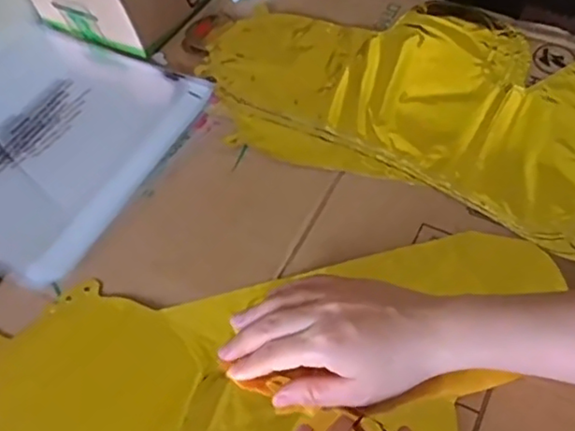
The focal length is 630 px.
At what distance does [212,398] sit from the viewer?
1.352 ft

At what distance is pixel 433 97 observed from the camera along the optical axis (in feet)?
1.73

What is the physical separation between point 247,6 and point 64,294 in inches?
12.66

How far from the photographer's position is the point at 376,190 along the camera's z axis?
47.5 cm

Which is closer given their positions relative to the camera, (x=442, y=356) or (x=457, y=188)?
(x=442, y=356)

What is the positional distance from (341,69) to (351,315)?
24.6 centimetres

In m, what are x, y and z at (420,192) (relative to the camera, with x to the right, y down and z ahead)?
(0.102, -0.018, 0.470)

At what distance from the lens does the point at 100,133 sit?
0.55m

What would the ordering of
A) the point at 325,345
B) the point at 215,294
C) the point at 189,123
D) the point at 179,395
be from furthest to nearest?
1. the point at 189,123
2. the point at 215,294
3. the point at 179,395
4. the point at 325,345

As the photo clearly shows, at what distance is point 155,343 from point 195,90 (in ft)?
0.75

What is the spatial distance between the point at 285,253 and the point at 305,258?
1.5 centimetres

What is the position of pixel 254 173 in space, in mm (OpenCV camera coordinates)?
(-24, -34, 507)

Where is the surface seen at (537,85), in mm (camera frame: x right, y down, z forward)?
(215, -112, 512)

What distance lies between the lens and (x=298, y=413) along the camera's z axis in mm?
400

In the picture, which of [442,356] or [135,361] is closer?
[442,356]

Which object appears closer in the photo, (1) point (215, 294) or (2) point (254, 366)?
(2) point (254, 366)

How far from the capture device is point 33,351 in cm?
44.7

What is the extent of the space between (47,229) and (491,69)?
386 millimetres

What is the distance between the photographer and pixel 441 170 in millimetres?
473

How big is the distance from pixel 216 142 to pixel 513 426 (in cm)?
31.5

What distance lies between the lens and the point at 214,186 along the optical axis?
51.1 centimetres

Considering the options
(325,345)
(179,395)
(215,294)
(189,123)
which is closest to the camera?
(325,345)

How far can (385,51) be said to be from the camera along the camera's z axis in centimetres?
55.0
